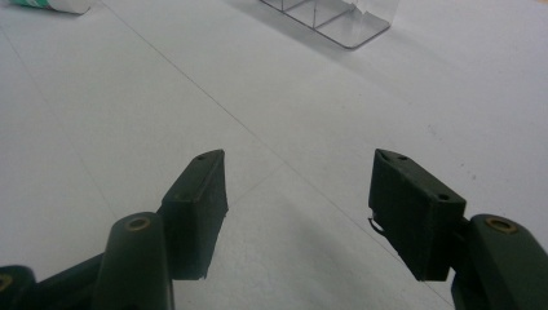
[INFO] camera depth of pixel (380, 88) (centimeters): 20.5
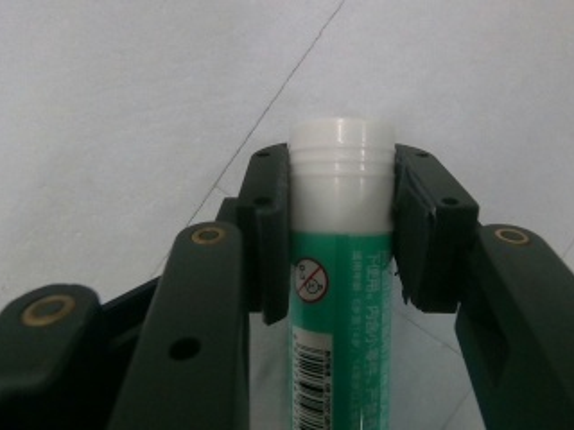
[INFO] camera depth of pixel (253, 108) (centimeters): 10.8
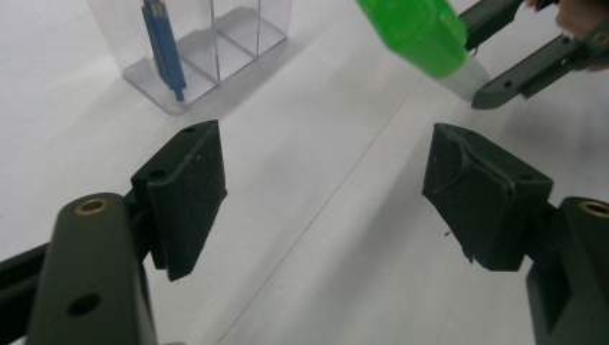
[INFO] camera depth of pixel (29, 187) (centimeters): 17.4
